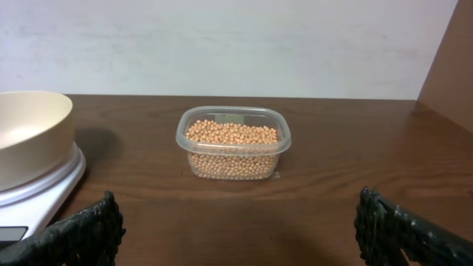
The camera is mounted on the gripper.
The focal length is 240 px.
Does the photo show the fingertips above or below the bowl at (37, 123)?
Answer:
below
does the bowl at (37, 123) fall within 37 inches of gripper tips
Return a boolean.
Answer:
true
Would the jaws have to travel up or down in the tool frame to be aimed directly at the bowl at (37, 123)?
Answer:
down
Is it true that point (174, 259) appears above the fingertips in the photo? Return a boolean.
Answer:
false
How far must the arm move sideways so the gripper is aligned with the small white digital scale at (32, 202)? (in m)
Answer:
left: 0.235 meters
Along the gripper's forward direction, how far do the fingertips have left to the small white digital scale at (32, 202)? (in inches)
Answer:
5.6 inches
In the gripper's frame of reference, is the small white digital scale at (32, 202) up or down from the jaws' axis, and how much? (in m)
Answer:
down: 0.117 meters
